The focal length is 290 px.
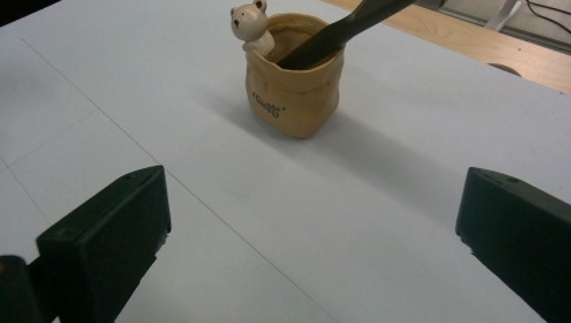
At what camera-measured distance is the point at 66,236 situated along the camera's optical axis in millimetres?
56

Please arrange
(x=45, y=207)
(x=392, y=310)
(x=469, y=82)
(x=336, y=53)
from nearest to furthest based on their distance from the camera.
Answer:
(x=392, y=310), (x=336, y=53), (x=45, y=207), (x=469, y=82)

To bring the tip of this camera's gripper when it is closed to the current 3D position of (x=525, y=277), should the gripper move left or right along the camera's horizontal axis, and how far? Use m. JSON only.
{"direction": "right", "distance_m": 0.050}

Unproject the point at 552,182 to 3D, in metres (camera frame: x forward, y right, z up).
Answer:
(0.231, 0.213, -0.017)

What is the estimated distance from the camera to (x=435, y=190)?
0.763 feet

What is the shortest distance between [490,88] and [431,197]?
0.147m

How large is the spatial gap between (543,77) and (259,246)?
0.358 meters

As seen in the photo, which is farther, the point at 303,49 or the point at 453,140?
the point at 453,140

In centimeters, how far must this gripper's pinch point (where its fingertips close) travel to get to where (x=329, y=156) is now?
14.6

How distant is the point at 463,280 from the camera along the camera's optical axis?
196mm

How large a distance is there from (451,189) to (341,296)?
0.123 m

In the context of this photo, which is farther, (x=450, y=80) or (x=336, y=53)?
(x=450, y=80)

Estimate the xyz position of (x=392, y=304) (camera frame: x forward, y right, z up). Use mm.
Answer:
(190, 70, -94)

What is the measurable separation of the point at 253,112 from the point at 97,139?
0.500 feet

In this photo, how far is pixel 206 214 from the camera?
231 millimetres

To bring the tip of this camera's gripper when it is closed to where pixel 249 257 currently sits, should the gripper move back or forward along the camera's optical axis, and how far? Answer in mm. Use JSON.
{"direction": "forward", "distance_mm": 99}

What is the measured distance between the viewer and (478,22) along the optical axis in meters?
1.366

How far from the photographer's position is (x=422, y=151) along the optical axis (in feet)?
0.829

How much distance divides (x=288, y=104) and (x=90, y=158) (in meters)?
0.190

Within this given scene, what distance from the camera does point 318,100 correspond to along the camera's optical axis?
22.9 centimetres

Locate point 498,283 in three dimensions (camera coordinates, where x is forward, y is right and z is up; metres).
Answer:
(0.194, 0.143, -0.082)

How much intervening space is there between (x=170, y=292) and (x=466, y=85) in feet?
1.062

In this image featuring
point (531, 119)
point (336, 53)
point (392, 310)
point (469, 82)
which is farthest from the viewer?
point (469, 82)

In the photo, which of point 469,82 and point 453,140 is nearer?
point 453,140

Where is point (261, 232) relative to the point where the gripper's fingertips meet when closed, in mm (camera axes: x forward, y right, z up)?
(109, -26, -47)

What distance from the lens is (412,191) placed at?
23.2 cm

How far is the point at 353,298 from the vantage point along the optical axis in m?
0.193
